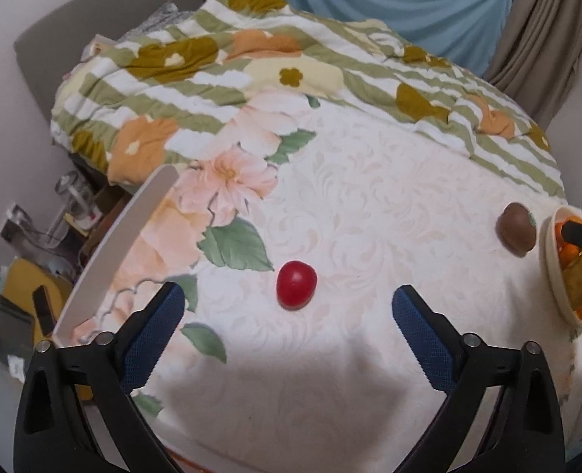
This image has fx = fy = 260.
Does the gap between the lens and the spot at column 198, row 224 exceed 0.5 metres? no
